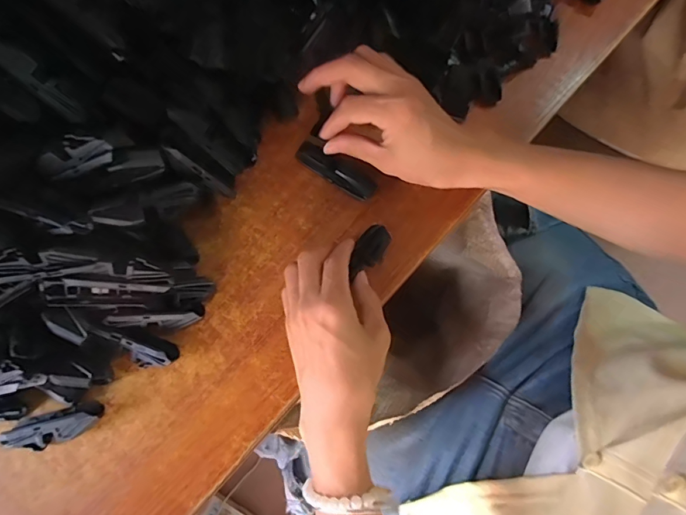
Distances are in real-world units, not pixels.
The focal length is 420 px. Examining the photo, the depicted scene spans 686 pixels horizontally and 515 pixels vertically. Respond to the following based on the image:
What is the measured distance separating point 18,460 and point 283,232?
0.886 feet

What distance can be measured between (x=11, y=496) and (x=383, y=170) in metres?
0.374

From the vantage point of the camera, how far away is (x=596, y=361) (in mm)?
374

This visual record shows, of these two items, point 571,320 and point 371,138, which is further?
point 571,320

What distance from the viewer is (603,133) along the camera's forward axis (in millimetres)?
904

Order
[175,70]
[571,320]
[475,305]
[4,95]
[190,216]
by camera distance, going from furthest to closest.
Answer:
[475,305] → [571,320] → [190,216] → [175,70] → [4,95]

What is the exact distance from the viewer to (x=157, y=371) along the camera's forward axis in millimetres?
337

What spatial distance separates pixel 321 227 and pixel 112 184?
16.1cm

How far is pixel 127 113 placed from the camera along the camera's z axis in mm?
302

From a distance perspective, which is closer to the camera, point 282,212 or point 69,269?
point 69,269

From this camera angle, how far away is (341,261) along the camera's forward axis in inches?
12.17

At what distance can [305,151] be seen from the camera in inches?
14.18

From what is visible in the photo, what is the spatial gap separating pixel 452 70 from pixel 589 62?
13.1 cm

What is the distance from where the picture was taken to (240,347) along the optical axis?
0.341 m

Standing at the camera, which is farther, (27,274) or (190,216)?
(190,216)

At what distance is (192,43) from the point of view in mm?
328

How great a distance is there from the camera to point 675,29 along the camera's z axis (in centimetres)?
63.1

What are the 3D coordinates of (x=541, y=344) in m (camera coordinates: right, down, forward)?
(0.201, 0.088, 0.437)

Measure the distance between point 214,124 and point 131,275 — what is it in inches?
5.08

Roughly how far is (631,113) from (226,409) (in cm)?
88.5

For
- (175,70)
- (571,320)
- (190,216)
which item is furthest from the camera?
(571,320)

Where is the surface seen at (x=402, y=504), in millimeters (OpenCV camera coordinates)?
(55, 232, 400)

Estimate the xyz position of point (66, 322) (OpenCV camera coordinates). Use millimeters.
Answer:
(-200, 47, 303)
